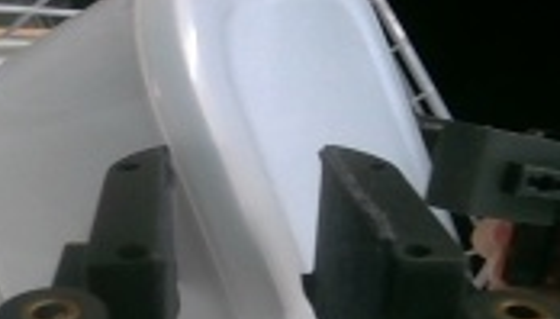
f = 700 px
distance camera to the white tub located at (275, 49): 154 millimetres
distance camera to point (252, 140): 123 millimetres
distance camera to point (136, 98): 117 millimetres
